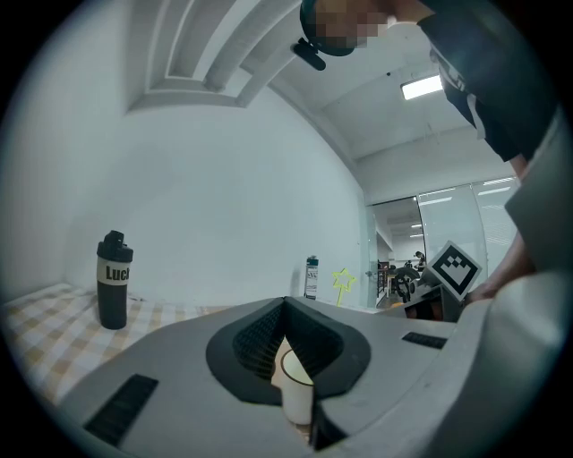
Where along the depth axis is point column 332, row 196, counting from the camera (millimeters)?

1336mm.

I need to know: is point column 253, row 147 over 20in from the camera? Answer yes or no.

Yes.

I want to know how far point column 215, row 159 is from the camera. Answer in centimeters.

55.4cm.

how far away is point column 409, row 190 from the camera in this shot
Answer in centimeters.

199.1cm.

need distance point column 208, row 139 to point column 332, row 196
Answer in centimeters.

117.7cm.

